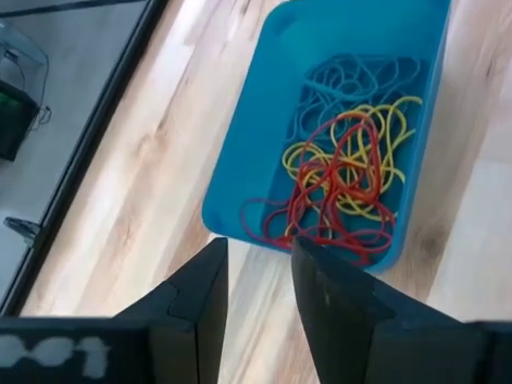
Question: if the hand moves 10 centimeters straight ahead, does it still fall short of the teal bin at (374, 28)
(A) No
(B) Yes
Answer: (B)

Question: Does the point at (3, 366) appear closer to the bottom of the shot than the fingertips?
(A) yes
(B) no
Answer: (A)

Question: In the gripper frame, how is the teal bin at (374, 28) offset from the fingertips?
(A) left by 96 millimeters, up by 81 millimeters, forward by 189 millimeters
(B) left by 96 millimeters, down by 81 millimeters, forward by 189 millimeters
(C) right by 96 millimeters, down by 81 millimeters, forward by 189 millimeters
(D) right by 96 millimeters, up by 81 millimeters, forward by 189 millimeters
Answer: (D)

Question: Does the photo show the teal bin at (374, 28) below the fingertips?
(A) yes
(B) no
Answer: (B)

